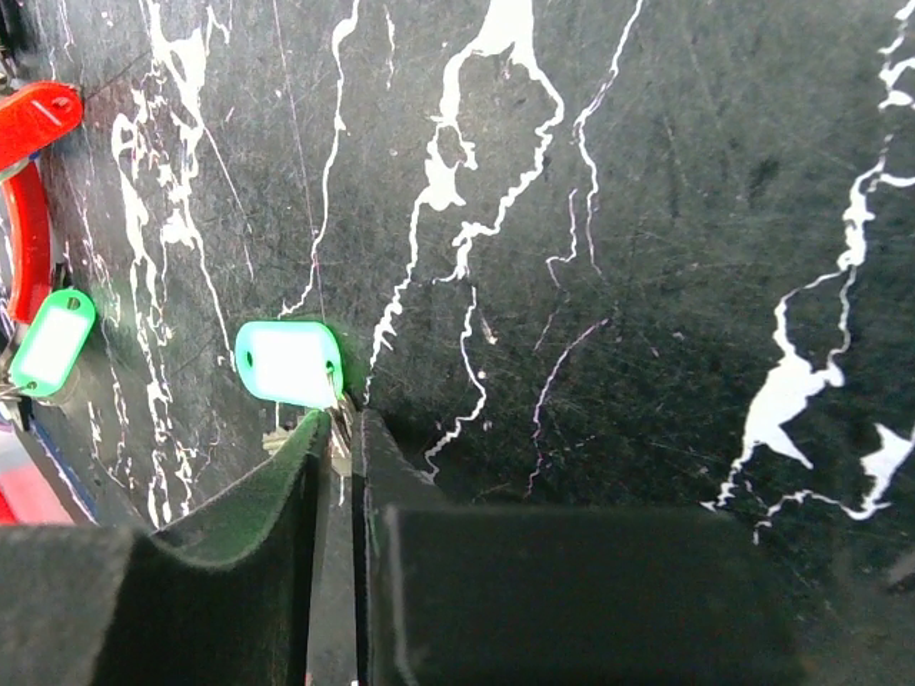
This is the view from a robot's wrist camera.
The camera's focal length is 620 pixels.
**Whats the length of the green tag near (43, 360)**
5.1 centimetres

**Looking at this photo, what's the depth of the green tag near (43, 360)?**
26.8 centimetres

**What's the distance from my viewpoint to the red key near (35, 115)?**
21.1 centimetres

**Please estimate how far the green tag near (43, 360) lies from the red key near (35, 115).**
10.6 centimetres

